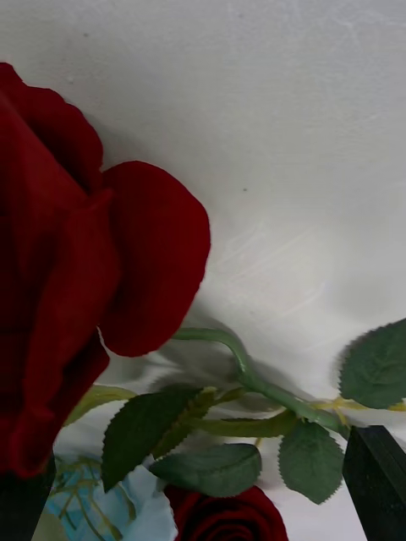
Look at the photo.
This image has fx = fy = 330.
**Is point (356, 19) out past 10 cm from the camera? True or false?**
false

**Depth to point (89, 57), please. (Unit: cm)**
8.3 cm

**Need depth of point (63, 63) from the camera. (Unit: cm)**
8.4 cm

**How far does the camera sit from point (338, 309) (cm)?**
12.4 cm

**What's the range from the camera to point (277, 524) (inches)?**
7.5 in

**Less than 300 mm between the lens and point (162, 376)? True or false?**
true

